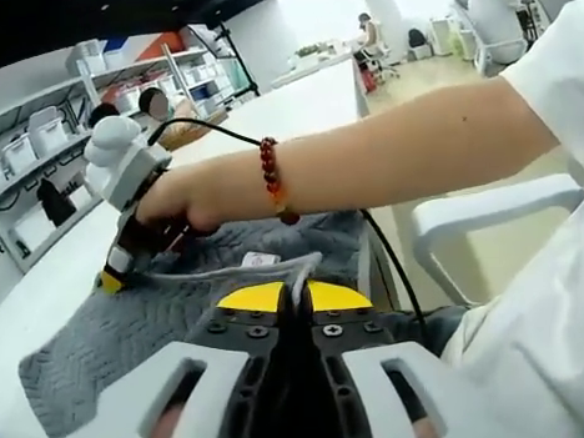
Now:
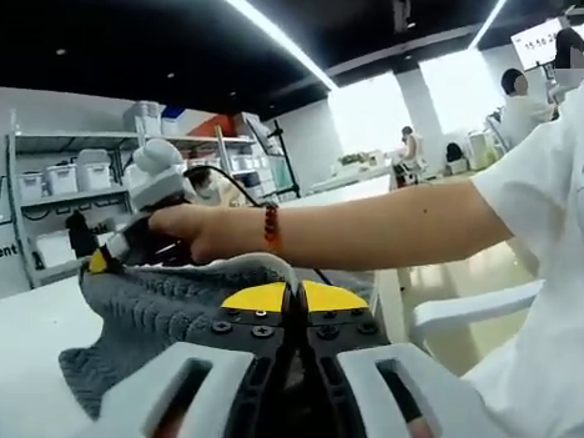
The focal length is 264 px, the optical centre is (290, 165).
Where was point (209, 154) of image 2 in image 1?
[160, 74]
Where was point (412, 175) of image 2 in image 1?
[374, 61]
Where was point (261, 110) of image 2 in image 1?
[207, 18]
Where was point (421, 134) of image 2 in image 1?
[379, 20]
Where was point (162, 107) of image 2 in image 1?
[103, 43]
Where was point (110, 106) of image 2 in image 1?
[48, 60]
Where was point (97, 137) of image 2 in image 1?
[43, 96]
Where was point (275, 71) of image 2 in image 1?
out of view
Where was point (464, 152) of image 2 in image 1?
[427, 38]
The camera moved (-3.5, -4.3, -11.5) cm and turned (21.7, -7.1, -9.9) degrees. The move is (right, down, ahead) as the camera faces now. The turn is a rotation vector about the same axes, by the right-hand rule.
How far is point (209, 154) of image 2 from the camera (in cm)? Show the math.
Match in image 1: (160, 74)
Lens distortion: too large to triangulate
Depth by eye: about 417.5 cm
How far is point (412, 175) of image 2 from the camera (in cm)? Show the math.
Match in image 1: (374, 61)
Lens distortion: too large to triangulate
Depth by eye: about 410.4 cm
